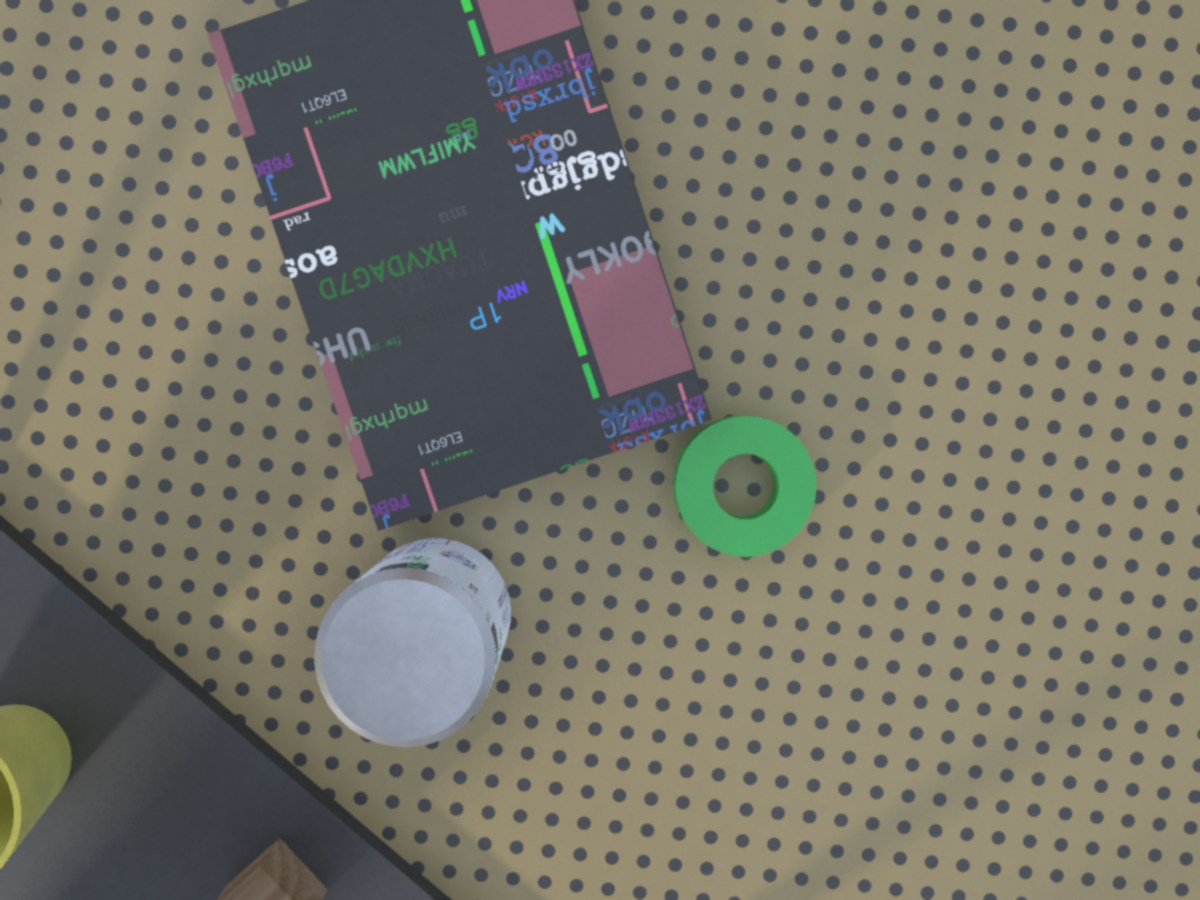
Measured in 3D, the distance from the book near 460,240 to the point at 793,447 is 18.6 cm.
The range from the camera to the can near 414,643 is 47.9 cm.
In this image, the depth of the point at 793,447 is roughly 56.8 cm.
The camera sees the point at 380,125 at a depth of 54.5 cm.
From the viewpoint of this photo, the point at 490,12 is 54.3 cm away.
The distance between the lens and the book near 460,240 is 54.8 cm.
